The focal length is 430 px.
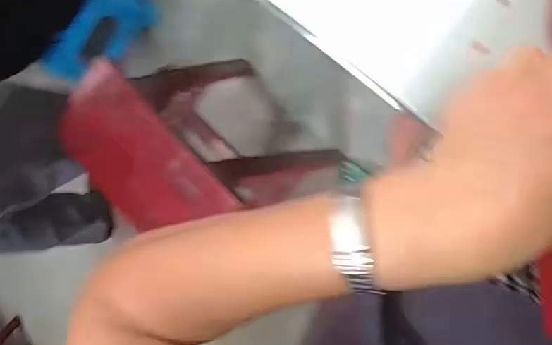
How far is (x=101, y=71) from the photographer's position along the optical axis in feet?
2.052

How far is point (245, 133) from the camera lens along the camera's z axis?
3.244ft

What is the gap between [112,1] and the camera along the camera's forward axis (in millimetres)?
1030

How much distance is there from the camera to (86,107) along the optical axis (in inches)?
25.01

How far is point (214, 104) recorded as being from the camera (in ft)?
3.345

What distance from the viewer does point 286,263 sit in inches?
7.80

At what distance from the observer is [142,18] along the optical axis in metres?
1.048
